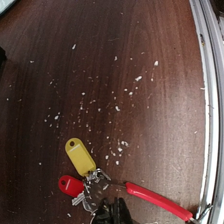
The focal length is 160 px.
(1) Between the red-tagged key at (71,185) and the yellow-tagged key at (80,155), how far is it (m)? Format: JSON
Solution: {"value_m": 0.036}
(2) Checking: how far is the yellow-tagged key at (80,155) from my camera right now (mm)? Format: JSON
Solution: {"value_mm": 176}
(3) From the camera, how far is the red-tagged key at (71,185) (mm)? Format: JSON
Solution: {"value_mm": 169}
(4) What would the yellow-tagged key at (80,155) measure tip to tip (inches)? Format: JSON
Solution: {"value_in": 1.7}
